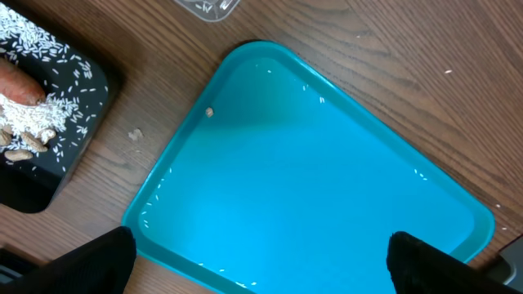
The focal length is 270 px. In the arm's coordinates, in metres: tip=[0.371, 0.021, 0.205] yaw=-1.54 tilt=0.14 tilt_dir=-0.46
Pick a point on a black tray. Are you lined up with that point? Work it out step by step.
Black tray: at (35, 178)
Going straight down, the gripper lands at: (249, 117)
Offset right in the image ≈ -0.247 m
Offset up in the image ≈ -0.070 m
Image right, in the arm's axes = (cos(yaw), sin(yaw)) = (cos(-1.54), sin(-1.54)) = (0.031, -1.000)
Image up, in the arm's axes = (-sin(yaw), cos(yaw)) = (1.000, 0.031)
Move = offset right × image right + offset up × image up = -0.247 × (0.031, -1.000) + (-0.070) × (1.000, 0.031) = (-0.078, 0.245) m
New position = tip + move = (0.371, 0.021) + (-0.078, 0.245) = (0.293, 0.266) m
Distance to move = √((-0.078)² + 0.245²) = 0.257 m
Lined up (within 0.02 m)? 0.257 ≥ 0.02, so no
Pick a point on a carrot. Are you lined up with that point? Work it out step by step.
Carrot: at (20, 88)
Going straight down, the gripper lands at: (249, 117)
Offset right in the image ≈ -0.217 m
Offset up in the image ≈ 0.034 m
Image right, in the arm's axes = (cos(yaw), sin(yaw)) = (cos(-1.54), sin(-1.54)) = (0.031, -1.000)
Image up, in the arm's axes = (-sin(yaw), cos(yaw)) = (1.000, 0.031)
Move = offset right × image right + offset up × image up = -0.217 × (0.031, -1.000) + 0.034 × (1.000, 0.031) = (0.027, 0.218) m
New position = tip + move = (0.371, 0.021) + (0.027, 0.218) = (0.398, 0.239) m
Distance to move = √(0.027² + 0.218²) = 0.220 m
Lined up (within 0.02 m)? 0.220 ≥ 0.02, so no
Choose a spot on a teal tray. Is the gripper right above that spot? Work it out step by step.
Teal tray: at (286, 184)
Going straight down, the gripper lands at: (249, 117)
Offset right in the image ≈ 0.044 m
Offset up in the image ≈ -0.083 m
Image right, in the arm's axes = (cos(yaw), sin(yaw)) = (cos(-1.54), sin(-1.54)) = (0.031, -1.000)
Image up, in the arm's axes = (-sin(yaw), cos(yaw)) = (1.000, 0.031)
Move = offset right × image right + offset up × image up = 0.044 × (0.031, -1.000) + (-0.083) × (1.000, 0.031) = (-0.082, -0.047) m
New position = tip + move = (0.371, 0.021) + (-0.082, -0.047) = (0.289, -0.026) m
Distance to move = √((-0.082)² + (-0.047)²) = 0.095 m
Lined up (within 0.02 m)? 0.095 ≥ 0.02, so no
